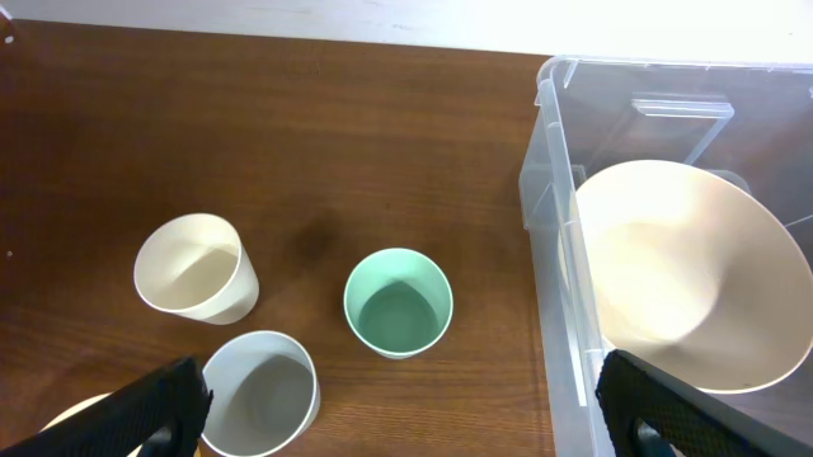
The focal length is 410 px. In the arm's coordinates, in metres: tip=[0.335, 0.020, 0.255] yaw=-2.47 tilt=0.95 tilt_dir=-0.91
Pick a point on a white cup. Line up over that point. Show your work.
White cup: at (258, 391)
Spot straight below the gripper: (398, 427)
Error right in the picture ≈ -0.115 m
Error up in the picture ≈ 0.025 m
Picture right, in the arm's axes = (cos(yaw), sin(yaw)) = (cos(-2.47), sin(-2.47)) = (-0.783, -0.622)
Picture up, in the arm's axes = (-sin(yaw), cos(yaw)) = (0.622, -0.783)
Move = error right × picture right + error up × picture up = -0.115 × (-0.783, -0.622) + 0.025 × (0.622, -0.783) = (0.106, 0.052) m
Target = tip + move = (0.335, 0.020) + (0.106, 0.052) = (0.441, 0.072) m
Length of the move = √(0.106² + 0.052²) = 0.118 m
Lined up before the move (within 0.02 m)? 0.118 ≥ 0.02, so no
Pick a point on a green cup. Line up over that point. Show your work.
Green cup: at (398, 304)
Spot straight below the gripper: (398, 427)
Error right in the picture ≈ -0.002 m
Error up in the picture ≈ 0.099 m
Picture right, in the arm's axes = (cos(yaw), sin(yaw)) = (cos(-2.47), sin(-2.47)) = (-0.783, -0.622)
Picture up, in the arm's axes = (-sin(yaw), cos(yaw)) = (0.622, -0.783)
Move = error right × picture right + error up × picture up = -0.002 × (-0.783, -0.622) + 0.099 × (0.622, -0.783) = (0.063, -0.076) m
Target = tip + move = (0.335, 0.020) + (0.063, -0.076) = (0.398, -0.056) m
Length of the move = √(0.063² + (-0.076)²) = 0.099 m
Lined up before the move (within 0.02 m)? 0.099 ≥ 0.02, so no
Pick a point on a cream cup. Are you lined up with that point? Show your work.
Cream cup: at (194, 268)
Spot straight below the gripper: (398, 427)
Error right in the picture ≈ -0.171 m
Error up in the picture ≈ 0.116 m
Picture right, in the arm's axes = (cos(yaw), sin(yaw)) = (cos(-2.47), sin(-2.47)) = (-0.783, -0.622)
Picture up, in the arm's axes = (-sin(yaw), cos(yaw)) = (0.622, -0.783)
Move = error right × picture right + error up × picture up = -0.171 × (-0.783, -0.622) + 0.116 × (0.622, -0.783) = (0.206, 0.016) m
Target = tip + move = (0.335, 0.020) + (0.206, 0.016) = (0.541, 0.036) m
Length of the move = √(0.206² + 0.016²) = 0.207 m
Lined up (within 0.02 m)? 0.207 ≥ 0.02, so no
